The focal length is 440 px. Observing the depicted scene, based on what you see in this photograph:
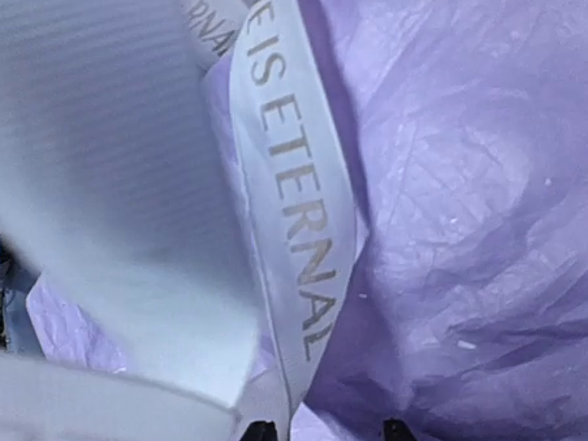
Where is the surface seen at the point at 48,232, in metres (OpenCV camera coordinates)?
(-0.072, 0.004, 0.116)

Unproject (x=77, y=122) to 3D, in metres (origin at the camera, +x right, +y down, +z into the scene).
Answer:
(-0.058, -0.025, 0.107)

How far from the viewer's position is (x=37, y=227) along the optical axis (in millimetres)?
115

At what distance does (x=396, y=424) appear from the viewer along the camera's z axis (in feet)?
0.28

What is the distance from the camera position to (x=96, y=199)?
0.12 meters

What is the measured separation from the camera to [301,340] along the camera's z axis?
0.345 ft

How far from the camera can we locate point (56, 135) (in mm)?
105

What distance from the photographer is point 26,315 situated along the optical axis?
0.57 metres

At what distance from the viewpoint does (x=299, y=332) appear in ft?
0.34

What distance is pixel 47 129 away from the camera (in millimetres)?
103

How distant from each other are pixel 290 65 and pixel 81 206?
7.0 centimetres

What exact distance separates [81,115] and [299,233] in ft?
0.22

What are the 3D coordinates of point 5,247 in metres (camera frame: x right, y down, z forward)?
(-0.484, 0.049, 0.633)

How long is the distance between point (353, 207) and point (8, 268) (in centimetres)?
78.4

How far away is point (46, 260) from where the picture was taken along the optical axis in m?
0.12
